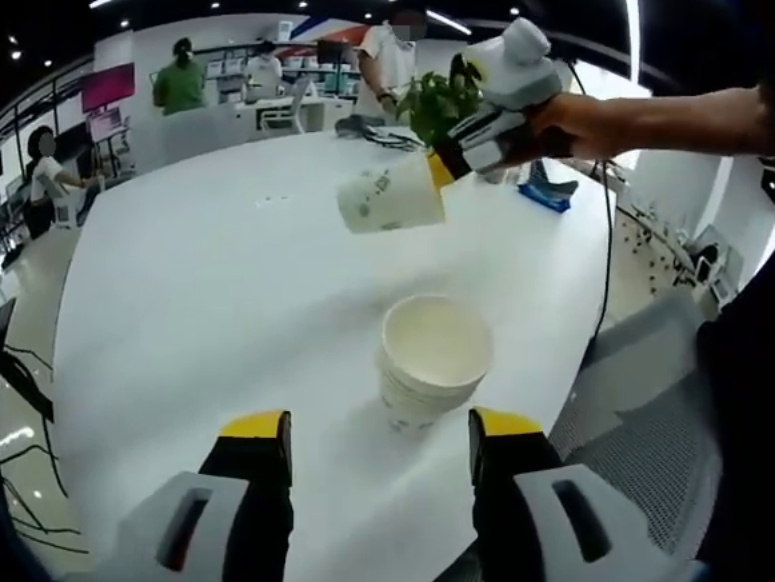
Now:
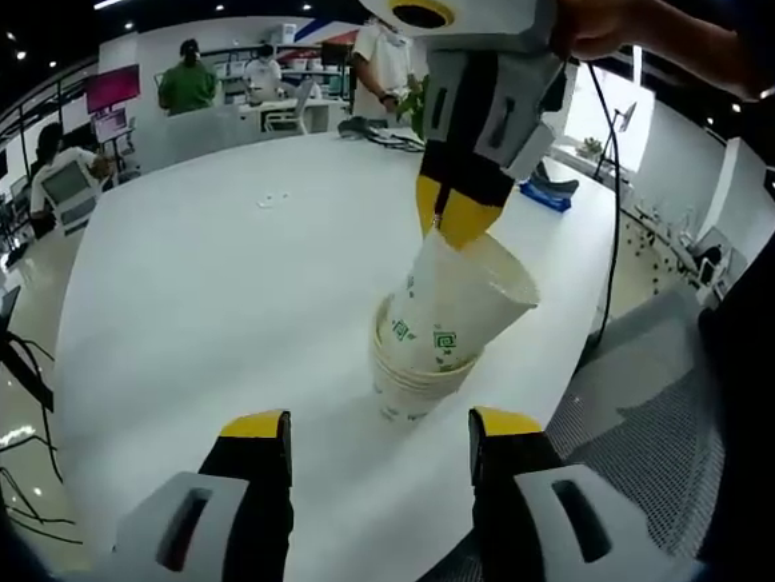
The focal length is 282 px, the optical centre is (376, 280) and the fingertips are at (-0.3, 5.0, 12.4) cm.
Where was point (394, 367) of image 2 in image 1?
[401, 378]
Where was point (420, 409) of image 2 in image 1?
[427, 419]
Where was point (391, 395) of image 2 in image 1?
[398, 406]
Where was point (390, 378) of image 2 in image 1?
[397, 389]
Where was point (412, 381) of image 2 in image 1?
[419, 392]
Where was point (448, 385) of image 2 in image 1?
[454, 396]
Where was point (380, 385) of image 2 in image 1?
[388, 396]
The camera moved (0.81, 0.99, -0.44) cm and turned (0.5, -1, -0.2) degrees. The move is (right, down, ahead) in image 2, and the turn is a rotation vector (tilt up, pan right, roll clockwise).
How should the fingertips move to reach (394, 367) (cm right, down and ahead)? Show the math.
In image 1: (401, 378)
Lens distortion: too large to triangulate
Depth ~ 17.6 cm
Right of the camera ~ 1.2 cm
Down from the camera ~ 5.6 cm
Offset = (right, down, depth) - fingertips = (1.2, 5.6, 17.6) - (-0.3, 5.0, 12.4) = (1.5, 0.6, 5.2) cm
Between the fingers? no
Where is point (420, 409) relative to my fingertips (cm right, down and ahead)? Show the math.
In image 1: (427, 419)
Lens distortion: too large to triangulate
Depth ~ 20.1 cm
Right of the camera ~ 3.4 cm
Down from the camera ~ 9.9 cm
Offset = (right, down, depth) - fingertips = (3.4, 9.9, 20.1) - (-0.3, 5.0, 12.4) = (3.7, 4.9, 7.7) cm
Between the fingers? no
